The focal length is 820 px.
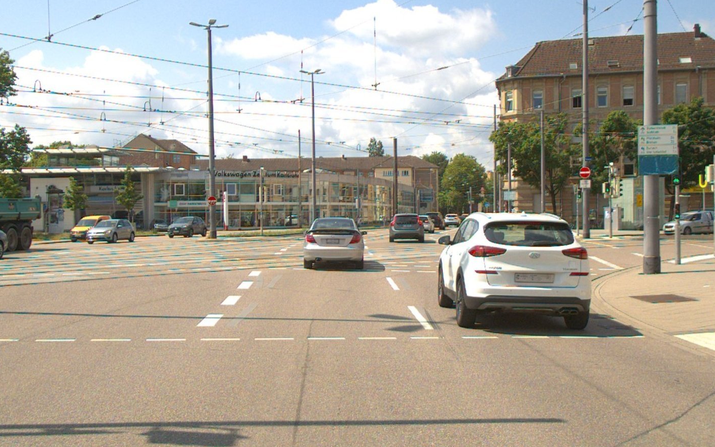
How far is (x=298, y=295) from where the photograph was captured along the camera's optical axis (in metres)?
16.3

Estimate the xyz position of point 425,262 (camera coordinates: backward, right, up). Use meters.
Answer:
(-25.48, 2.10, -1.16)

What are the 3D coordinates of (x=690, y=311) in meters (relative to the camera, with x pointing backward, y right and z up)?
(-13.76, 5.46, -1.39)

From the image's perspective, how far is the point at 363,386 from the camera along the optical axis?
754 centimetres

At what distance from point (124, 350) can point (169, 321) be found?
272 cm

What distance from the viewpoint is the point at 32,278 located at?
1947 cm

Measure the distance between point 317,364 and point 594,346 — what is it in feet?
12.3

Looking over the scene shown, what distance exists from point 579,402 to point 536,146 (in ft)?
240

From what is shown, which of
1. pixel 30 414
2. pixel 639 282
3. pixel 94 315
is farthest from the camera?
pixel 639 282

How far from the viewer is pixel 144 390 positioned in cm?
718

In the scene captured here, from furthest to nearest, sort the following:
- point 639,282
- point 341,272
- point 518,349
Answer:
1. point 341,272
2. point 639,282
3. point 518,349

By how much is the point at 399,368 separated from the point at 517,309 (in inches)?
124

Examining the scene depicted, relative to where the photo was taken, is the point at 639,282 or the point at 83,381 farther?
the point at 639,282

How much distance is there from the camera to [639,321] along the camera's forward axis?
12967 millimetres

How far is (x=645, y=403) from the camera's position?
280 inches

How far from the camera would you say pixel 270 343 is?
33.0 feet

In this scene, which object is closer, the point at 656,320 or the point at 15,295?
the point at 656,320

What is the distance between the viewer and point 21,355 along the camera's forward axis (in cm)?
902

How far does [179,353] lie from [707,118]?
77.7m

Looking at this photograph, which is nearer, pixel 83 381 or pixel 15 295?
pixel 83 381

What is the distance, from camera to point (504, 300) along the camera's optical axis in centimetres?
1109

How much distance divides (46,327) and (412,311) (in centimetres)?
587

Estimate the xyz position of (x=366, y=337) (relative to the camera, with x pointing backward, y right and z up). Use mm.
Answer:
(-10834, 119, -1430)
